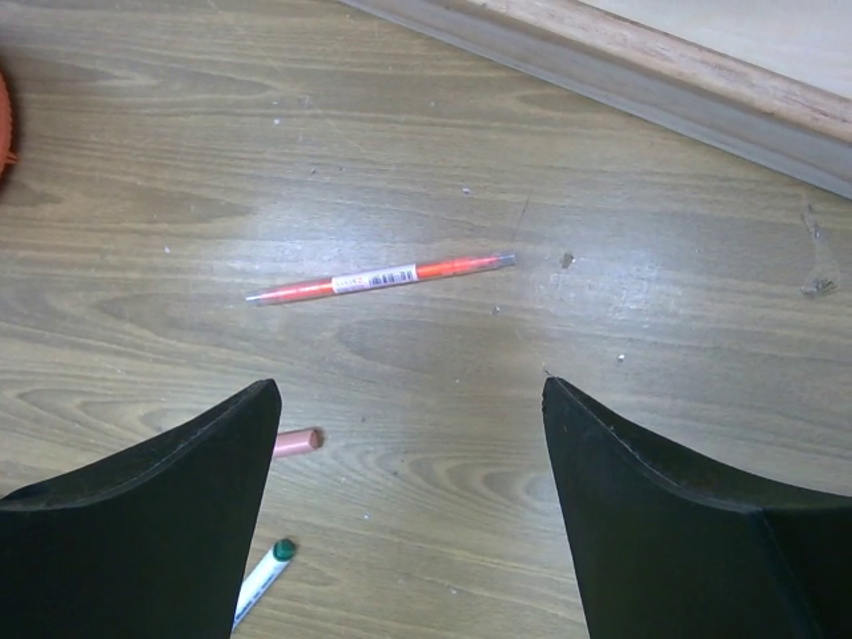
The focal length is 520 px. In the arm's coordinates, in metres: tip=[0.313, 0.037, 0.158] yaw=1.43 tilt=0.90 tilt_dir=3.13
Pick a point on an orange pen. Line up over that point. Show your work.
Orange pen: pixel (406, 273)
Where the gripper would land: (462, 362)
Gap right in the image ≈ -0.030 m
Gap up in the image ≈ 0.050 m
Image right, in the arm's axes = (cos(yaw), sin(yaw)) = (cos(1.43), sin(1.43)) = (0.140, 0.990)
Image up, in the arm's axes = (-sin(yaw), cos(yaw)) = (-0.990, 0.140)
Move = gap right · image right + gap up · image up = -0.030 · (0.140, 0.990) + 0.050 · (-0.990, 0.140) = (-0.054, -0.023) m
Target = tip + move = (0.313, 0.037) + (-0.054, -0.023) = (0.259, 0.014) m
Distance to move = √((-0.054)² + (-0.023)²) = 0.059 m
Lined up already (within 0.02 m)? 0.059 ≥ 0.02, so no
